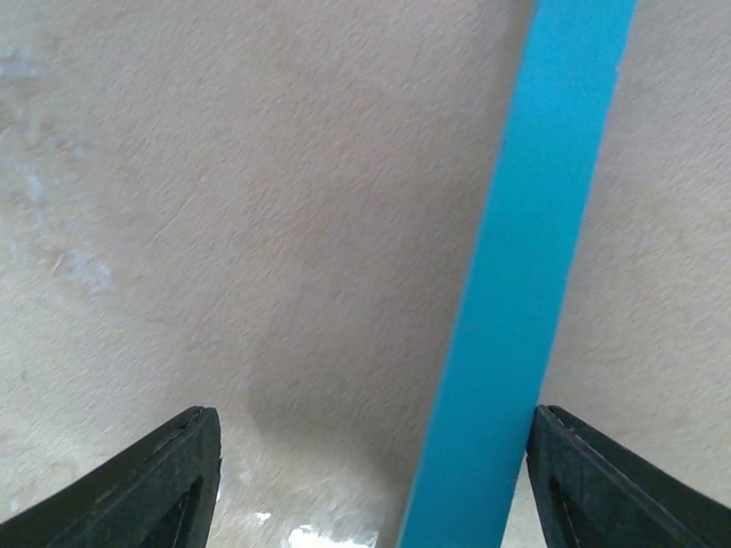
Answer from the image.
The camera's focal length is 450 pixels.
### At what distance from the camera does the spot at pixel (482, 478) appear?
Roughly 3.5 in

### Next: depth of the spot at pixel (625, 263) minus depth of the spot at pixel (173, 500).
Roughly 1.3 in

### I'm wondering how far the spot at pixel (173, 500) is from the spot at pixel (482, 478).
Roughly 2.3 in

